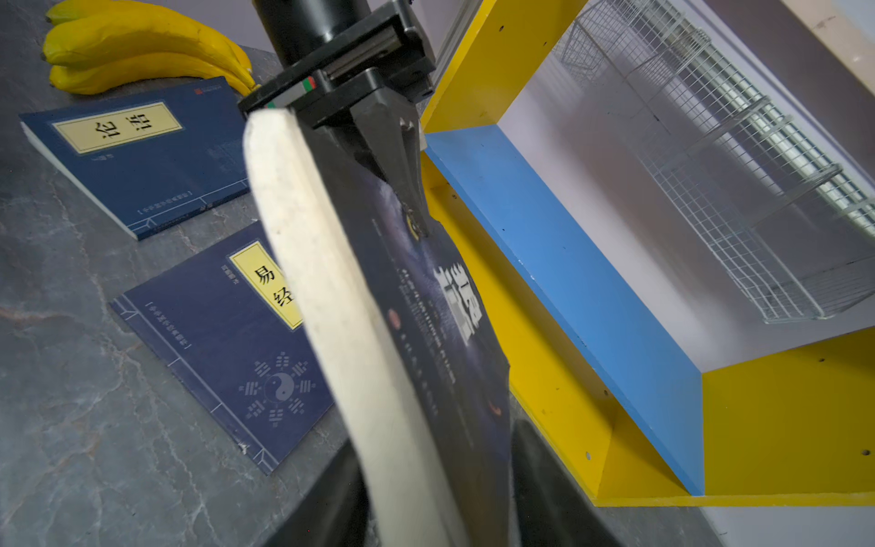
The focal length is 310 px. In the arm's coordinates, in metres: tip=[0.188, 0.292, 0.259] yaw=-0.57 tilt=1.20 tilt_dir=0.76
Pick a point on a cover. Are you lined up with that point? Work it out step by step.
Cover: at (214, 314)
Going straight down, the gripper lands at: (290, 492)
Offset right in the picture ≈ -0.102 m
Offset up in the picture ≈ 0.121 m
Picture right, in the arm's axes = (cos(yaw), sin(yaw)) = (cos(-0.57), sin(-0.57)) = (0.842, -0.540)
Picture up, in the arm's axes = (-sin(yaw), cos(yaw)) = (0.540, 0.842)
Move = offset right × picture right + offset up × picture up = -0.102 × (0.842, -0.540) + 0.121 × (0.540, 0.842) = (-0.021, 0.157) m
New position = tip + move = (0.188, 0.292) + (-0.021, 0.157) = (0.167, 0.449) m
Distance to move = √((-0.021)² + 0.157²) = 0.158 m
Lined up (within 0.02 m)? 0.158 ≥ 0.02, so no
